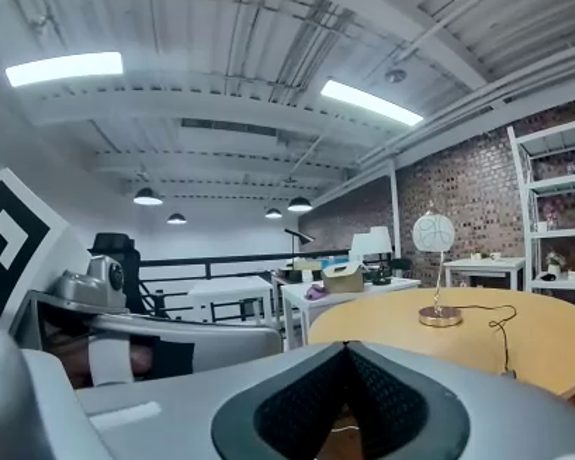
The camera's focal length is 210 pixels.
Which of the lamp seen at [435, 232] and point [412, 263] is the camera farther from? point [412, 263]
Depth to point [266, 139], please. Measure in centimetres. 317.8 centimetres
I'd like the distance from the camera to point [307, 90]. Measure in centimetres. 247.6 centimetres
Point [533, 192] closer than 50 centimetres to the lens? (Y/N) N
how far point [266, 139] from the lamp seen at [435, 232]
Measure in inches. 121.9 inches
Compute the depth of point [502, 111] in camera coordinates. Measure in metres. 1.505 metres
